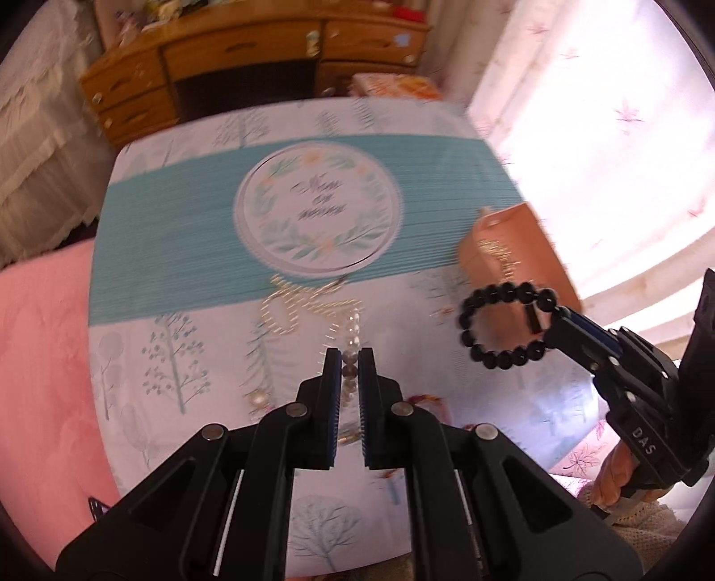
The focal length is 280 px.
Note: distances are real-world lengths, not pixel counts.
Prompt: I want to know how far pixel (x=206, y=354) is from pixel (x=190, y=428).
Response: 0.080 meters

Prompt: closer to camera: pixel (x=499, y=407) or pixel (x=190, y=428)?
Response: pixel (x=190, y=428)

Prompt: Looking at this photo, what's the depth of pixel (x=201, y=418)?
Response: 0.213 meters

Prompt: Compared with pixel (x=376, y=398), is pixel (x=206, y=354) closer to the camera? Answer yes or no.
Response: no

